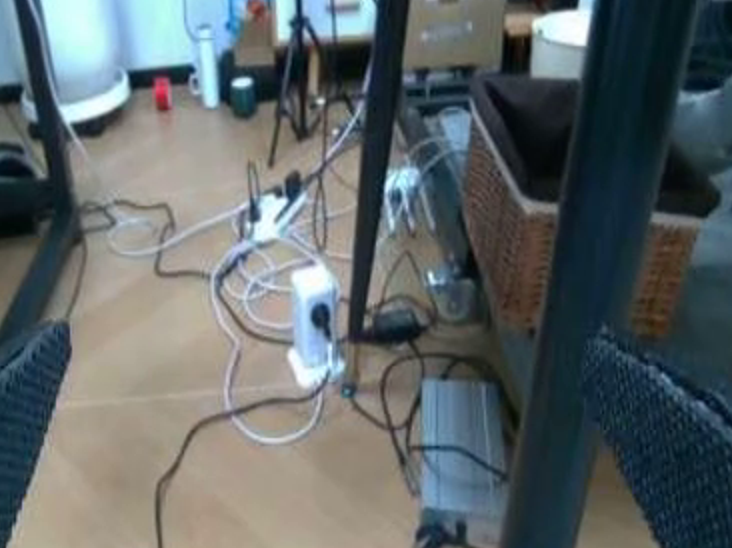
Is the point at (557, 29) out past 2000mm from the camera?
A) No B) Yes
A) No
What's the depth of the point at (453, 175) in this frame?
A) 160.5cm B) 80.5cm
A) 160.5cm
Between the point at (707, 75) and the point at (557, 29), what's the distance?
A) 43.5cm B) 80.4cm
B) 80.4cm
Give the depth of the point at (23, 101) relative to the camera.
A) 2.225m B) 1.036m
A) 2.225m
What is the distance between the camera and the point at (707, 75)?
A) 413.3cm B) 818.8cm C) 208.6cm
C) 208.6cm
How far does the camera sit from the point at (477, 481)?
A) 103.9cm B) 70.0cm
A) 103.9cm
